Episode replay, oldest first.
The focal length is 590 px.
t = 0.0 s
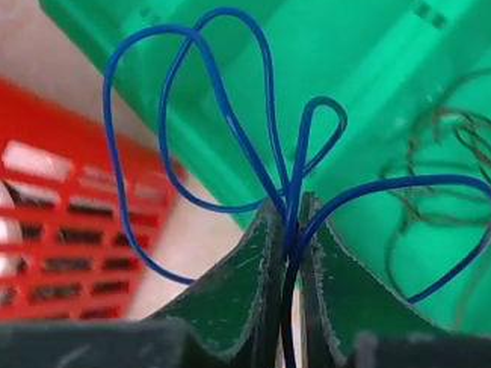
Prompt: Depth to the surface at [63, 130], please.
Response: 26.2 cm from the camera.

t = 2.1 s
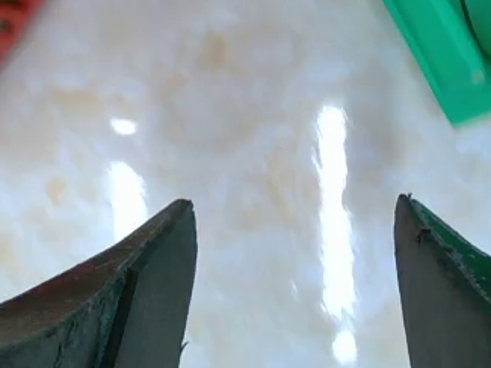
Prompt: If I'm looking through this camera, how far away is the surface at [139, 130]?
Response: It's 30.2 cm away.

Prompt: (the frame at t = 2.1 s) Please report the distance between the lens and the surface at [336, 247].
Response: Its depth is about 27.9 cm.

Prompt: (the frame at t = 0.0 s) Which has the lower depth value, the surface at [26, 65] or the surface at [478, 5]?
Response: The surface at [478, 5] is in front.

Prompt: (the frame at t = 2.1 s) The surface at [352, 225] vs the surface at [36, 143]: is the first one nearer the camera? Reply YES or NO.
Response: YES

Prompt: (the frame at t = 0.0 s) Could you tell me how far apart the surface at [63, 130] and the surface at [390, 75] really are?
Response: About 14.4 cm.

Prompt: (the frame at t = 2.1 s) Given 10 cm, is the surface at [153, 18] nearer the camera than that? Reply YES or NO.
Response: NO

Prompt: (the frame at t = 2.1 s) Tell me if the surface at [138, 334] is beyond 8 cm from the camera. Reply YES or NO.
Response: YES

